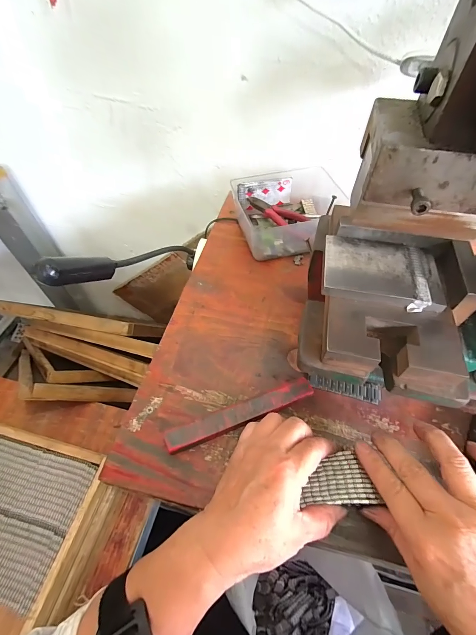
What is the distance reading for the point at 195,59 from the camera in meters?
0.43

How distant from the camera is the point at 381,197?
19.0 cm

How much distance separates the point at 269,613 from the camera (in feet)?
2.27

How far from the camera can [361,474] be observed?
0.25 m

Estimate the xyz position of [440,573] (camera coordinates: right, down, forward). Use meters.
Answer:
(0.125, 0.158, 0.181)

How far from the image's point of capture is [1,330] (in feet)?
3.54

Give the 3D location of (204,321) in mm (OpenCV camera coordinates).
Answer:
(-43, 6, 369)

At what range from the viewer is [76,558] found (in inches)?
14.25

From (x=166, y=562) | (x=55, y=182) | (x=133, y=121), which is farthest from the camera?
(x=55, y=182)

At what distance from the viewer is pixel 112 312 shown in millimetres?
1055

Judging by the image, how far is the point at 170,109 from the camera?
479 millimetres

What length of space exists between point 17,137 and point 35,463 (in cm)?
63.9

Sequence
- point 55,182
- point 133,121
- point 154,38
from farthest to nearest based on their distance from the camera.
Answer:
point 55,182, point 133,121, point 154,38

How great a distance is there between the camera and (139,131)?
520mm

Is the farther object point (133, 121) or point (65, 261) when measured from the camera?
point (133, 121)

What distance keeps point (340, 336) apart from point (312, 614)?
825mm

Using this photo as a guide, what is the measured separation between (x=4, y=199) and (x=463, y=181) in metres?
0.83

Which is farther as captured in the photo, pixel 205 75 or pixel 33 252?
pixel 33 252

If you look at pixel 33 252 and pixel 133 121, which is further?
pixel 33 252

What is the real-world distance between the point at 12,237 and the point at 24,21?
1.452ft

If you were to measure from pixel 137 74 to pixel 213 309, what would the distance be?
394 mm

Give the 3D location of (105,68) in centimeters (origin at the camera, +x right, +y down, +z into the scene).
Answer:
(-20.5, -38.6, 45.5)

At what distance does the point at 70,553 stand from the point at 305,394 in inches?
13.50
